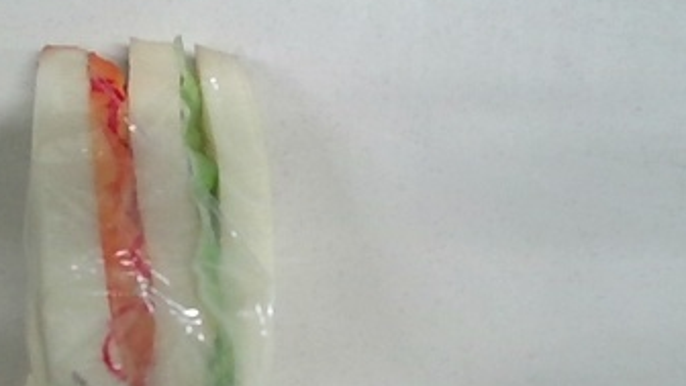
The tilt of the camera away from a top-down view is 16°.
